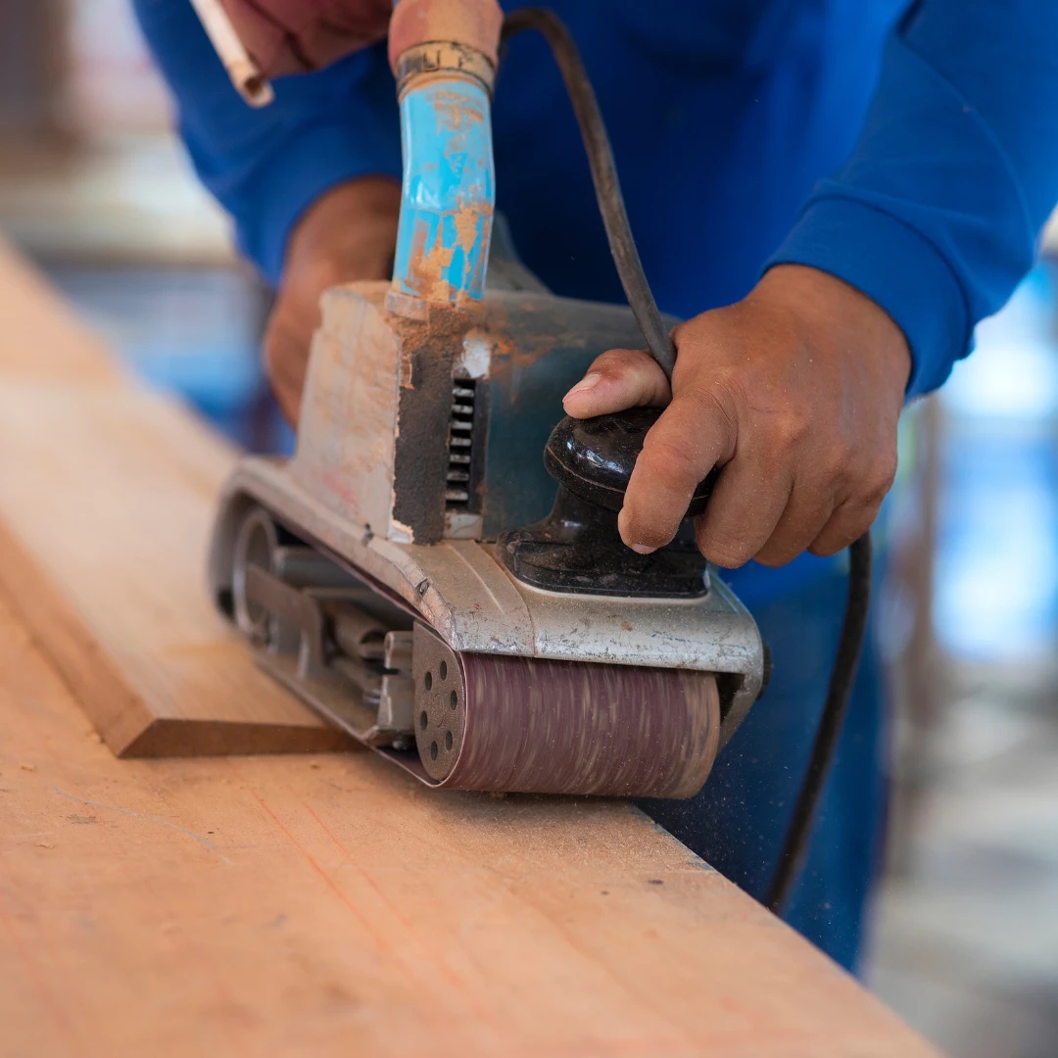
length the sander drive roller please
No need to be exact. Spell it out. eleven centimetres
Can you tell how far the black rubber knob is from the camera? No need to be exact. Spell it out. sixty-four centimetres
